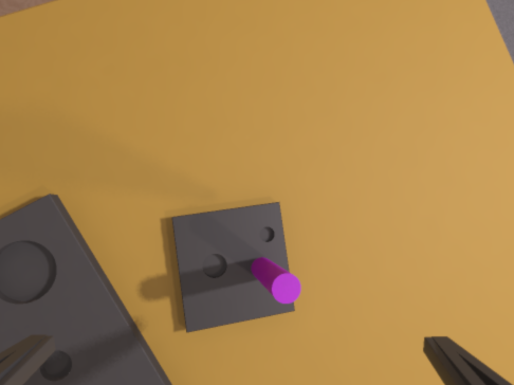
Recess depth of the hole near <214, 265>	0.4 cm
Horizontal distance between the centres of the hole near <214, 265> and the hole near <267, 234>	3.3 cm
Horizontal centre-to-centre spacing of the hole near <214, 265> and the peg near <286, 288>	2.6 cm
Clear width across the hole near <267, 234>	0.9 cm
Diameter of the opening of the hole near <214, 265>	1.3 cm
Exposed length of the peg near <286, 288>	6.0 cm
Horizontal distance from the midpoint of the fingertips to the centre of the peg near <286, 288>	2.4 cm
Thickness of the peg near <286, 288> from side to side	1.2 cm
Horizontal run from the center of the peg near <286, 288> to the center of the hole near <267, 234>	1.9 cm
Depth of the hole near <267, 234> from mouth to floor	0.3 cm
